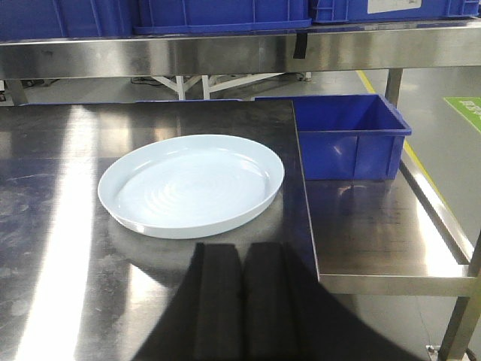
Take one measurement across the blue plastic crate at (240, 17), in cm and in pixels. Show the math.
Actual span ≈ 32.9 cm
Opposite edges: (140, 17), (308, 17)
Span in pixels = 308 - 140 = 168 px
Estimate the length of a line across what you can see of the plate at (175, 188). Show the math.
Actual span ≈ 17.5 cm
Opposite edges: (99, 197), (282, 176)
Span in pixels = √((282 - 99)² + (197 - 176)²) = 184 px
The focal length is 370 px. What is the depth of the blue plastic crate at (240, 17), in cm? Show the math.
Distance = focal length × actual span / span in pixels = 370 × 32.9 / 168 = 72.5 cm
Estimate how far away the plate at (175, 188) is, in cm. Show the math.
Distance = focal length × actual span / span in pixels = 370 × 17.5 / 184 = 35.2 cm
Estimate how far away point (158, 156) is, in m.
0.437
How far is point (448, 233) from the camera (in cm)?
91.7
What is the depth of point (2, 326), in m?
0.249
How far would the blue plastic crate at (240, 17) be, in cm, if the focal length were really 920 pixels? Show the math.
Distance = focal length × actual span / span in pixels = 920 × 32.9 / 168 = 180.2 cm
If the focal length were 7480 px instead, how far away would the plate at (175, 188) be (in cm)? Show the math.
Distance = focal length × actual span / span in pixels = 7480 × 17.5 / 184 = 711.4 cm
